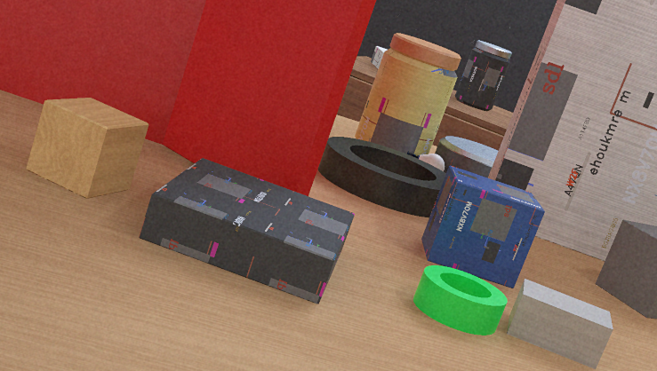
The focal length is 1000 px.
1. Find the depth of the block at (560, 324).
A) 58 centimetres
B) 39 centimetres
A)
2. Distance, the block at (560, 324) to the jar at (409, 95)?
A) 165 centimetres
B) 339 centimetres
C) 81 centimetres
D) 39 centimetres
D)
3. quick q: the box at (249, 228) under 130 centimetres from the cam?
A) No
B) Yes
B)
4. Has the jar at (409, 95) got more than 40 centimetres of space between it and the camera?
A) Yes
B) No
A)
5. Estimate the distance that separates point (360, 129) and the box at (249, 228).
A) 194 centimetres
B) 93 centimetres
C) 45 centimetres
C)
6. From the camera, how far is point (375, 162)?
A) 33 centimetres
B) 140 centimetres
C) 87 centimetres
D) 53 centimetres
C)
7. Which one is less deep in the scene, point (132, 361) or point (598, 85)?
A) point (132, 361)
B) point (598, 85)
A)
